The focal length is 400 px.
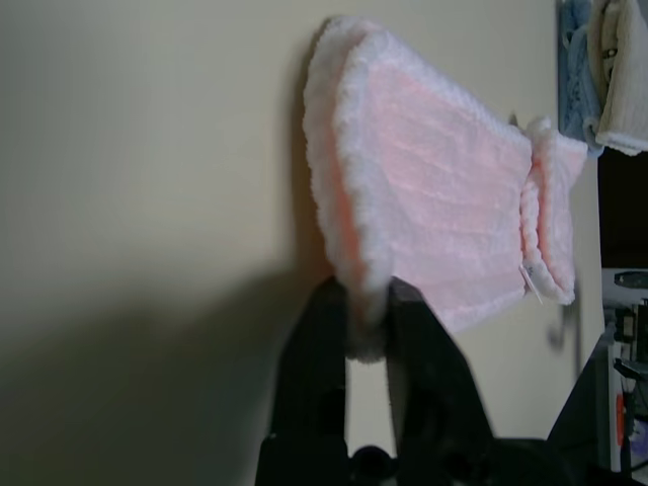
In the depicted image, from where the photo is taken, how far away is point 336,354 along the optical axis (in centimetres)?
8.3

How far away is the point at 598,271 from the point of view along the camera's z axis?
2.299 ft

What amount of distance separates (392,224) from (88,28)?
0.316 ft

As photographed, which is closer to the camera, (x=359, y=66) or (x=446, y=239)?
(x=359, y=66)

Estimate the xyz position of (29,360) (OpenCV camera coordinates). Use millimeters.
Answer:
(-53, 21, 72)

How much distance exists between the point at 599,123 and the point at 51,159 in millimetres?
505

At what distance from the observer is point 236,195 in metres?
0.107

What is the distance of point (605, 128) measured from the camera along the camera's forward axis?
414mm

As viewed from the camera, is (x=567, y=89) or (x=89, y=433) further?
(x=567, y=89)

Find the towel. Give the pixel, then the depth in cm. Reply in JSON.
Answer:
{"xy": [436, 203], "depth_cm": 16.0}

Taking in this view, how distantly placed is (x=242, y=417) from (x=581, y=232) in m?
0.600

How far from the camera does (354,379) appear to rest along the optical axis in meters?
0.148

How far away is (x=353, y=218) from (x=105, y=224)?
0.060m

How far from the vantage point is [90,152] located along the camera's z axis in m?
0.080

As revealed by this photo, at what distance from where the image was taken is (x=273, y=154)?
0.117 m

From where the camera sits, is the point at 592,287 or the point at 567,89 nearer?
the point at 567,89

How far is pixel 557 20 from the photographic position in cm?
44.6

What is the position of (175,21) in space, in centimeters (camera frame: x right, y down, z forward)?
(-3.5, -5.4, 9.4)
